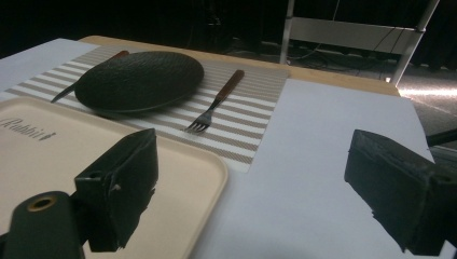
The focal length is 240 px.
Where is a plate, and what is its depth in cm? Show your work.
Position in the image: (140, 81)
Endpoints: (74, 91), (203, 72)
Size in pixels = √((203 - 74)² + (91 - 72)²) = 130 px
Actual size ≈ 20.5 cm
Distance = focal length × actual size / size in pixels = 240 × 20.5 / 130 = 37.8 cm
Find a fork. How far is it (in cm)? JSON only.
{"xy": [201, 124], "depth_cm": 32.8}
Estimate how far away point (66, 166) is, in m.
0.270
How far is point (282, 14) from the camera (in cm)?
194.7
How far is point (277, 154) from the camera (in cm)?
28.5
